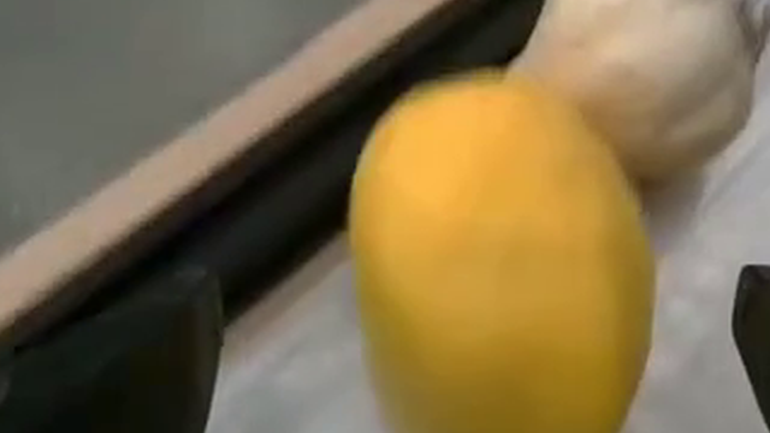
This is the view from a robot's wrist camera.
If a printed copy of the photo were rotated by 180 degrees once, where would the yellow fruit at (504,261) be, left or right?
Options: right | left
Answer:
left
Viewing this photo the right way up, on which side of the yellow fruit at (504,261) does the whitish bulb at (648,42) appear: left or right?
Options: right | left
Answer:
right
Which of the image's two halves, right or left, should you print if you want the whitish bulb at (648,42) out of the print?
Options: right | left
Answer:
left
